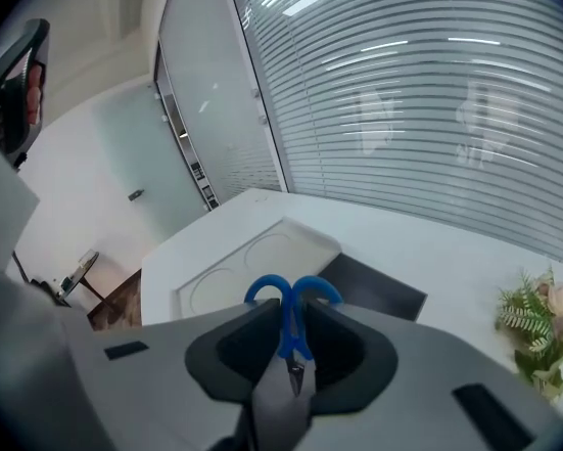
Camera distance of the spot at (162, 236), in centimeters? Approx. 187.2 centimeters
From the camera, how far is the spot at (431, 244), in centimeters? Approx. 22.4 centimeters
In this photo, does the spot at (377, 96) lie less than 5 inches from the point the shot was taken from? No
